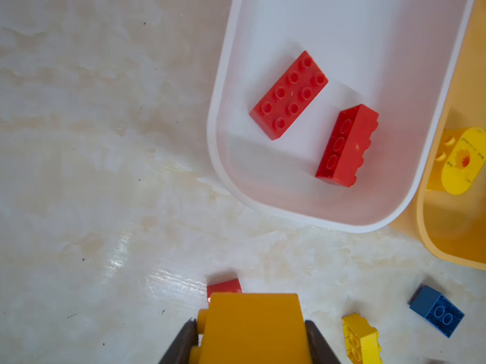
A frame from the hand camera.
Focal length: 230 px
> If the screen darkens row by row starting at the top, which of the red lego at x=297, y=87 or the yellow brick at x=361, y=335 goes dark first?
The red lego.
> Scanning the photo from top to bottom, do you reach the red lego at x=297, y=87 before the yellow brick at x=361, y=335?
Yes.
